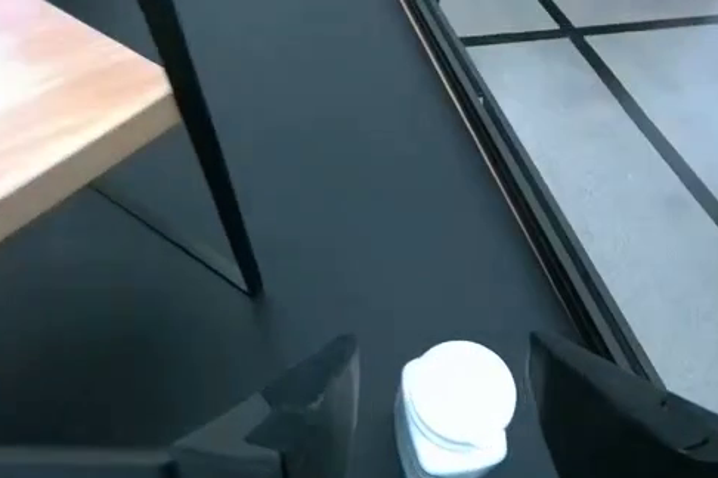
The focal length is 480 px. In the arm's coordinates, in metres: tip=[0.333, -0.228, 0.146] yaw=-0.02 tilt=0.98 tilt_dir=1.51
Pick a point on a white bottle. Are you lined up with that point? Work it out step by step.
White bottle: pixel (457, 413)
Spot straight below the gripper: (408, 450)
Gap right in the image ≈ 0.015 m
Gap up in the image ≈ 0.007 m
Image right, in the arm's axes = (cos(yaw), sin(yaw)) = (cos(-0.02), sin(-0.02)) = (1.000, -0.020)
Image up, in the arm's axes = (-sin(yaw), cos(yaw)) = (0.020, 1.000)
Move = gap right * image right + gap up * image up = 0.015 * (1.000, -0.020) + 0.007 * (0.020, 1.000) = (0.015, 0.007) m
New position = tip + move = (0.333, -0.228) + (0.015, 0.007) = (0.348, -0.221) m
Distance to move = sqrt(0.015^2 + 0.007^2) = 0.017 m
Lined up (within 0.02 m)? 0.017 < 0.02, so yes
